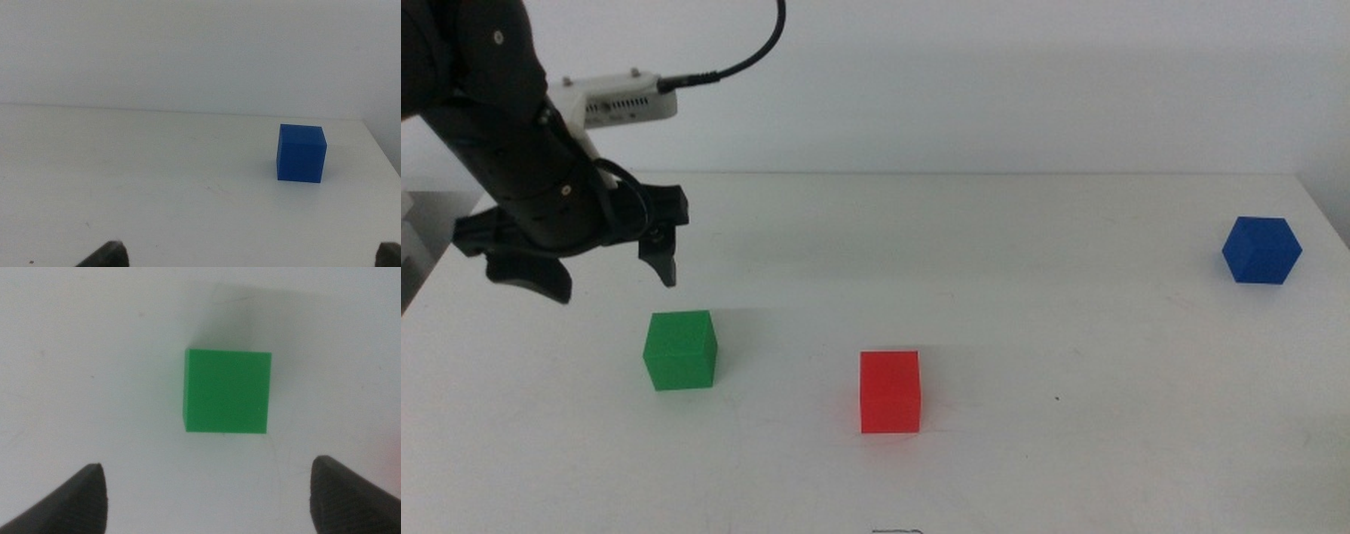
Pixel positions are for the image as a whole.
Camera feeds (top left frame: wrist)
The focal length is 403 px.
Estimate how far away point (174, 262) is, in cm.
34.4
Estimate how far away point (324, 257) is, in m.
0.355
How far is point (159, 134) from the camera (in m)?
0.574
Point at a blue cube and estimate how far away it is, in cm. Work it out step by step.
Pixel: (302, 153)
Endpoints: (299, 182), (303, 124)
Size in pixels = sqrt((303 - 299)^2 + (182 - 124)^2) = 58 px
Physical size ≈ 7.0 cm
Depth = focal length * physical size / size in pixels = 403 * 7.0 / 58 = 48.6 cm
